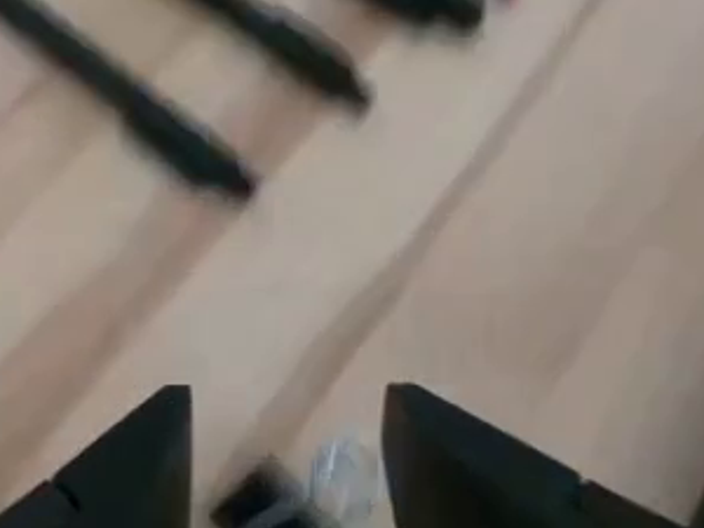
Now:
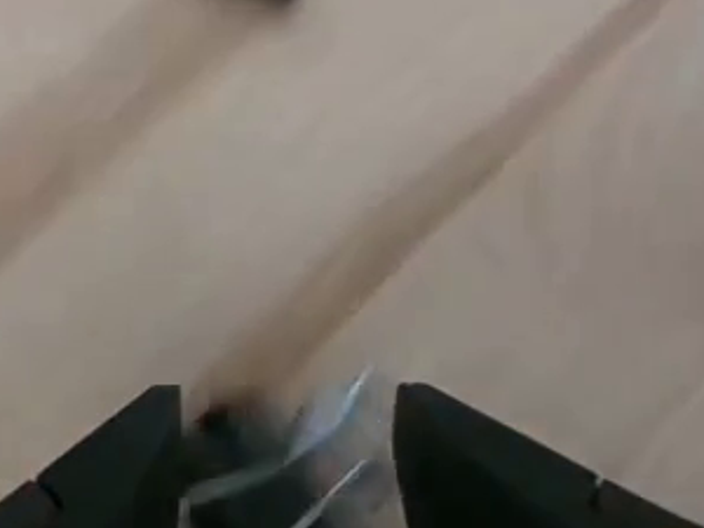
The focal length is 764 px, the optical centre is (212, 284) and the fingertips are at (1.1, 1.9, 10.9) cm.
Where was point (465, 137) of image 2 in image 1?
[370, 279]
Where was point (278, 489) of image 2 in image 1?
[297, 519]
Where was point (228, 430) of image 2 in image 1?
[253, 486]
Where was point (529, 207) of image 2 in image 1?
[414, 321]
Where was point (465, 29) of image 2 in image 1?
[363, 206]
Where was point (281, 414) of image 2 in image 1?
[287, 474]
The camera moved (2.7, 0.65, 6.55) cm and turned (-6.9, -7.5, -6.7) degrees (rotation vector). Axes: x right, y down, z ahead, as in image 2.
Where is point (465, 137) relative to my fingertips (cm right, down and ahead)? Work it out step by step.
Same point in image 1: (370, 279)
Lens distortion: small
Corrected for the turn = (370, 279) rotated by (6.9, 7.5, 6.7) degrees = (484, 210)
Disparity in y = 210 - 137 = 73 px
Pixels from centre = 210 - 284 = -74 px
Depth = (focal length · move down - pixels from centre · move ahead) / disparity = (764 · 0.65 - (-74) · 6.55) / 73 = (496.6 - (-484.7)) / 73 = 981.3 / 73 = 13.4 cm
Right of the camera = (x - centre x) · depth / focal length = (465 - 212) · 13.4 / 764 = 4.4 cm
Down from the camera = (y - centre y) · depth / focal length = (137 - 284) · 13.4 / 764 = -2.6 cm
From the fingertips = (right, down, depth) - fingertips = (4.4, -2.6, 13.4) - (1.1, 1.9, 10.9) = (3.3, -4.5, 2.5) cm
Between the fingers? no
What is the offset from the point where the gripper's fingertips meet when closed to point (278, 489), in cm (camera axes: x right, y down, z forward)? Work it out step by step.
Same point in image 1: (297, 519)
Lens distortion: small
Corrected for the turn = (297, 519) rotated by (6.9, 7.5, 6.7) degrees = (373, 439)
Disparity in x = 373 - 278 = 95 px
Pixels from centre = 373 - 212 = 161 px
Depth = (focal length · move right - pixels from centre · move ahead) / disparity = (764 · 2.7 - 161 · 6.55) / 95 = (2062.8 - 1054.55) / 95 = 1008.25 / 95 = 10.6 cm
Right of the camera = (x - centre x) · depth / focal length = (278 - 212) · 10.6 / 764 = 0.9 cm
Down from the camera = (y - centre y) · depth / focal length = (489 - 284) · 10.6 / 764 = 2.8 cm
From the fingertips = (right, down, depth) - fingertips = (0.9, 2.8, 10.6) - (1.1, 1.9, 10.9) = (-0.2, 0.9, -0.3) cm
Between the fingers? yes
